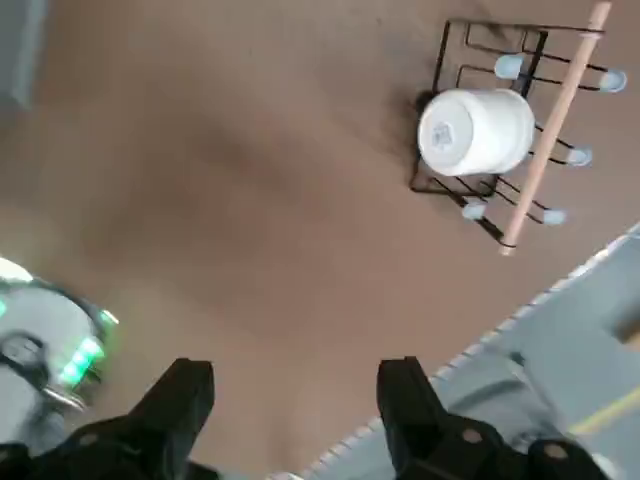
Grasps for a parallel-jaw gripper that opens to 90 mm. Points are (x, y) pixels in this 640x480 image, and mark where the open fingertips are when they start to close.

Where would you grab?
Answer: [[557, 165], [563, 131]]

